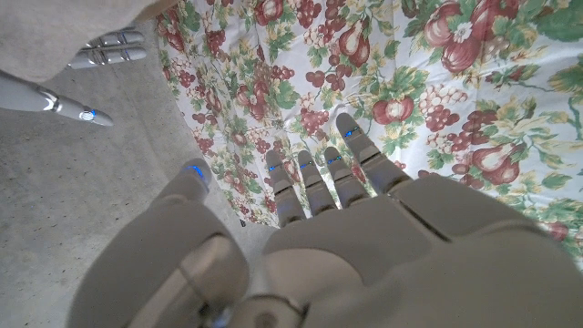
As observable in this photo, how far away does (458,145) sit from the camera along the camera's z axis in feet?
1.49

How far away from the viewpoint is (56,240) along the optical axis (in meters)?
0.60

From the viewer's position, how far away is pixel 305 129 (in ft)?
2.11

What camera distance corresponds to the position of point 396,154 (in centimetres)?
52.8

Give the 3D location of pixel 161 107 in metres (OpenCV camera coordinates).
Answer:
(-0.513, -0.239, 0.789)

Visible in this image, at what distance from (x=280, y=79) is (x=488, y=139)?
1.741ft

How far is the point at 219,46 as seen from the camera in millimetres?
677

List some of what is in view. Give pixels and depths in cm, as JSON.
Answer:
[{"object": "floral curtain", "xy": [437, 82], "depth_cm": 43.0}]

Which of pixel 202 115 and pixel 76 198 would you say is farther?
pixel 202 115

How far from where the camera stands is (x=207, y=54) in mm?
714

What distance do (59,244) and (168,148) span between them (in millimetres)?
411

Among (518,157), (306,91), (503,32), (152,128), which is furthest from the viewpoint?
(152,128)

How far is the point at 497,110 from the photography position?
399 mm

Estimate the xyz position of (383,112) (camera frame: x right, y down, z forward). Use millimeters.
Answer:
(230, -142, 506)

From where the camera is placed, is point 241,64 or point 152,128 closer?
point 241,64

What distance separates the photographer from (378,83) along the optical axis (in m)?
0.49

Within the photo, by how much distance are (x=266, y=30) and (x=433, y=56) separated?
1.411ft

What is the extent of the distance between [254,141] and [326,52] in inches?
15.30
